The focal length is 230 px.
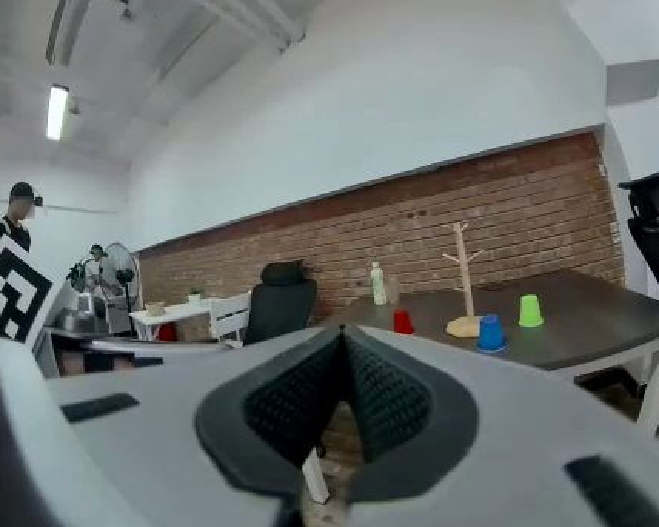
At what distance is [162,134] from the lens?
2717 millimetres

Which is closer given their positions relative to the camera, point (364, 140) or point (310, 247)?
point (364, 140)

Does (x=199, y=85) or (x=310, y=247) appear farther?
(x=199, y=85)

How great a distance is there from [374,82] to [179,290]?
313.8 cm

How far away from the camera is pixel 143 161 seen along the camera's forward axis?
314.3 centimetres

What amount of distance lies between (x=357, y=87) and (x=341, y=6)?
891 millimetres

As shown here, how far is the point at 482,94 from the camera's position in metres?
0.840

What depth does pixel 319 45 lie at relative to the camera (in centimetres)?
126.5

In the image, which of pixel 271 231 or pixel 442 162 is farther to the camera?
pixel 271 231

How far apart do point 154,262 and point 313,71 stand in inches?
139.21

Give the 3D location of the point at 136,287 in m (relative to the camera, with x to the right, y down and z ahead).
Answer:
(-3.211, 0.542, 3.335)

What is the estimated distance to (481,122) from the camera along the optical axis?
0.880 meters

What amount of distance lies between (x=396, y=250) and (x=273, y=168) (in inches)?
41.40

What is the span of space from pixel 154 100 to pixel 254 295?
2936 mm

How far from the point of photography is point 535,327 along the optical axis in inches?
20.96

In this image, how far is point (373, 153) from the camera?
46.91 inches

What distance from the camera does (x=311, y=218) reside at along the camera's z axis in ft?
5.308

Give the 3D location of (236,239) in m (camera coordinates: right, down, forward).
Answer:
(-0.863, -0.200, 2.069)

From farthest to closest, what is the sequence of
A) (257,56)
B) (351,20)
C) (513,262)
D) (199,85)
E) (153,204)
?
(153,204) > (199,85) > (257,56) > (351,20) > (513,262)

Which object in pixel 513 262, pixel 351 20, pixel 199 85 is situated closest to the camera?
pixel 513 262

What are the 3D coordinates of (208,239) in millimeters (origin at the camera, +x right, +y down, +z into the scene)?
(-1282, -215, 2312)

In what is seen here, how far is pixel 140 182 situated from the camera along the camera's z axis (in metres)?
3.191

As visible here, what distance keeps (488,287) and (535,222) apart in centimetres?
41.8
